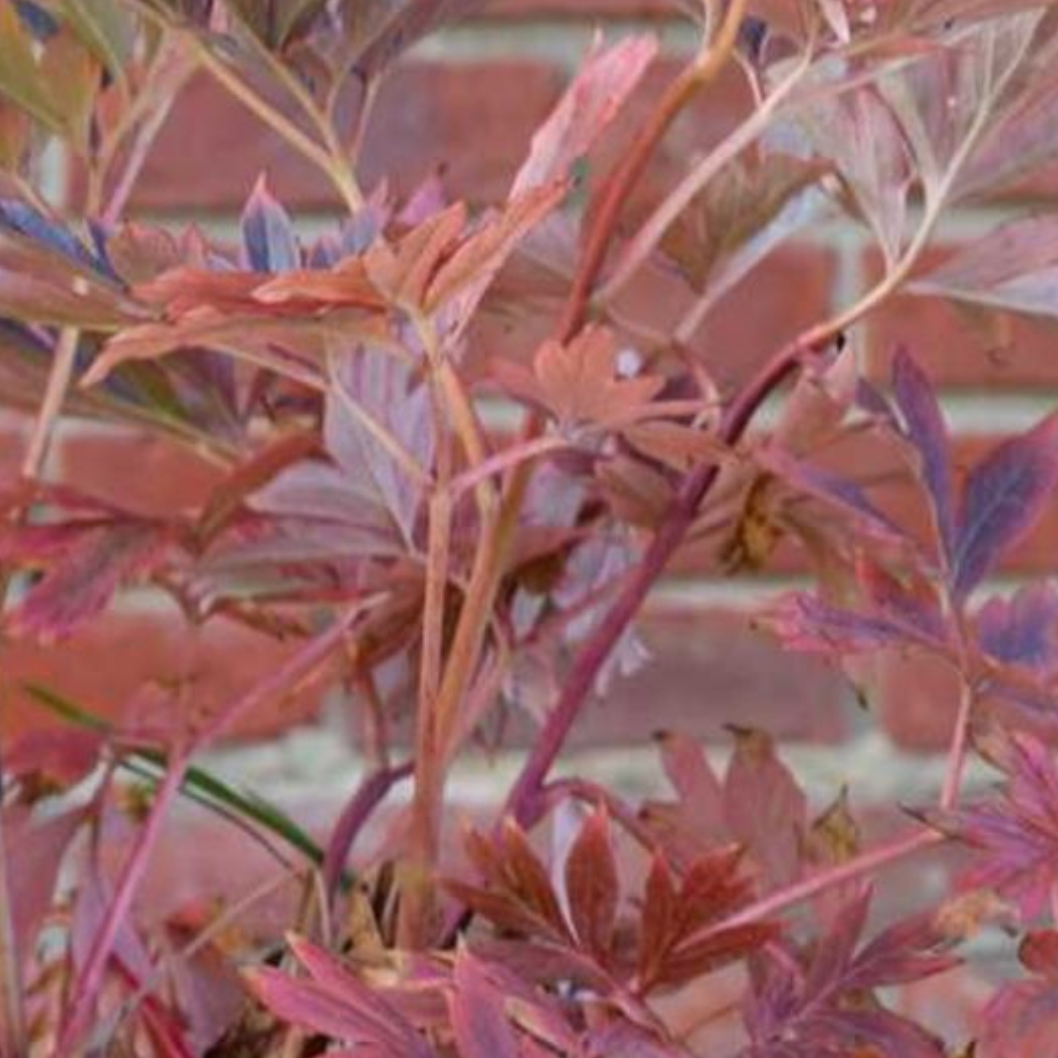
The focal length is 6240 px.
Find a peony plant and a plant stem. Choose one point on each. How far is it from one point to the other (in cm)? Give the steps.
Peony plant: at (196, 596), depth ≈ 167.1 cm
Plant stem: at (650, 572), depth ≈ 155.5 cm
Offset across the image ≈ 11.5 cm
Depth offset = 167.1 - 155.5 = 11.6 cm
Straight-line distance = √(offset across the image² + depth offset²) = √(11.5² + 11.6²) = 16.3 cm
